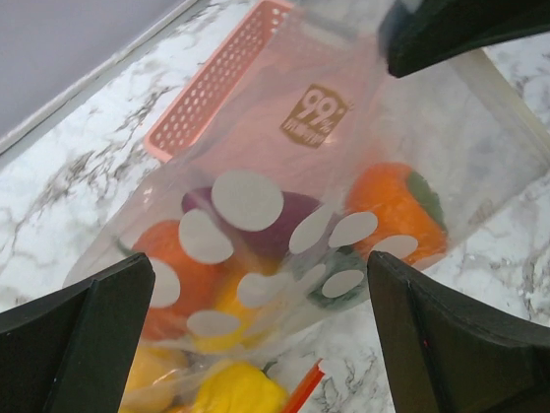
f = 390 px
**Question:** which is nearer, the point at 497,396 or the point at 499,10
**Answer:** point at 497,396

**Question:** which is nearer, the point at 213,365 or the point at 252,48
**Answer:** point at 213,365

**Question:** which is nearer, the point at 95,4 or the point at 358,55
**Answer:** point at 358,55

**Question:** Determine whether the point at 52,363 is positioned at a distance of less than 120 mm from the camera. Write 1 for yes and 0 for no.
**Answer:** 1

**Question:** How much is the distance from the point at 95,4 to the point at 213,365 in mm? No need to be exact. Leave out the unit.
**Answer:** 497

